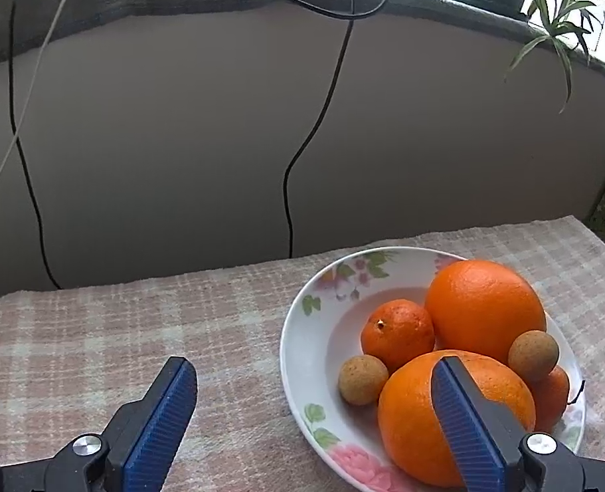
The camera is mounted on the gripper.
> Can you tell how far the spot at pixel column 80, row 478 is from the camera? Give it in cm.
6.0 centimetres
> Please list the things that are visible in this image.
The view includes a floral plate, orange fruits, small brown round fruits, a checked cloth, cables, green leaves and two gripper fingers.
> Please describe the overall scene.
A dish of round fruit rests on a surface covered with a checked cloth, with the two fingers of a gripper visible at the bottom edge. Behind it is a plain grey surface with dark cables hanging down. Some green leaves are visible in the upper right corner.
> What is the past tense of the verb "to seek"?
Sought.
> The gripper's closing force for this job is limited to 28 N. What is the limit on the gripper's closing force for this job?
The closing force is limited to 28 N.
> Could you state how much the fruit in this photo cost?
I cannot tell the price of the fruit from a photo.
